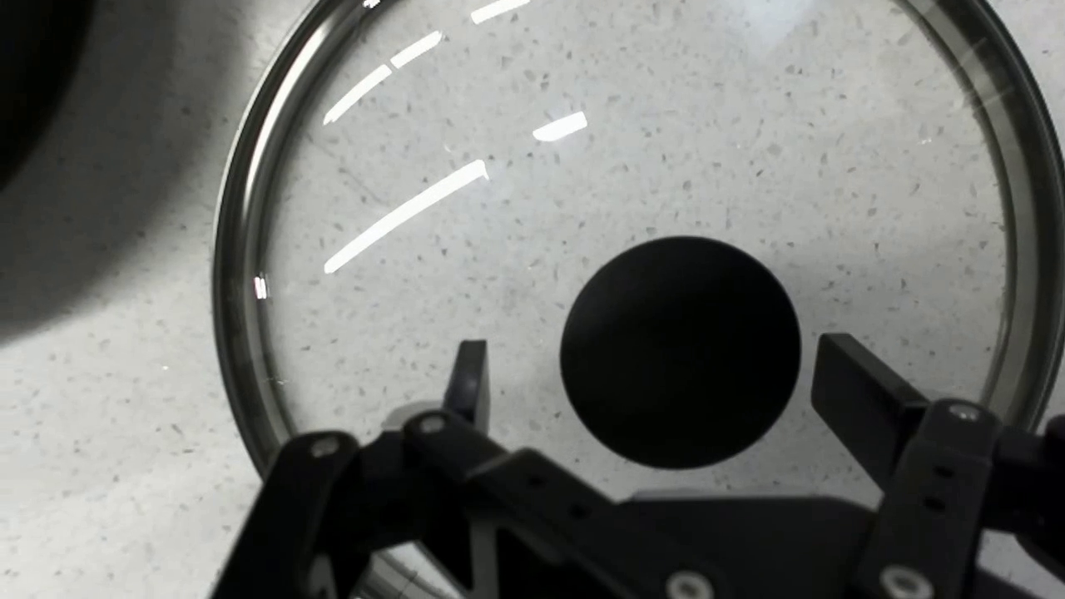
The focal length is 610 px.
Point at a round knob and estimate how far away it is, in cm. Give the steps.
Pixel: (680, 354)
Endpoints: (560, 353), (799, 353)
Apparent size = 799 - 560 = 239 px
Actual size ~ 5.9 cm
Distance = focal length * actual size / apparent size = 610 * 5.9 / 239 = 15.1 cm
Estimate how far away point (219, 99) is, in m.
0.199
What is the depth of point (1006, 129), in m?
0.202
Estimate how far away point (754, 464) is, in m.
0.222
